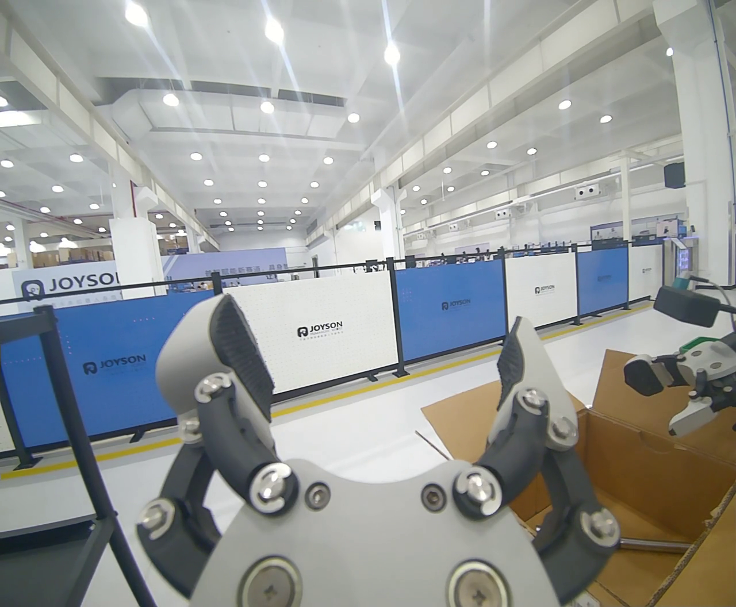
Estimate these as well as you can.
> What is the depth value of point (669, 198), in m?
5.164
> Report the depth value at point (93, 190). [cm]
501.1
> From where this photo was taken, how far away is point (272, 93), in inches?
199.3
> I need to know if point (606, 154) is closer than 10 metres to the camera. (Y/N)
Y.
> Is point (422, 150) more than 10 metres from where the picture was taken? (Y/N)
N.
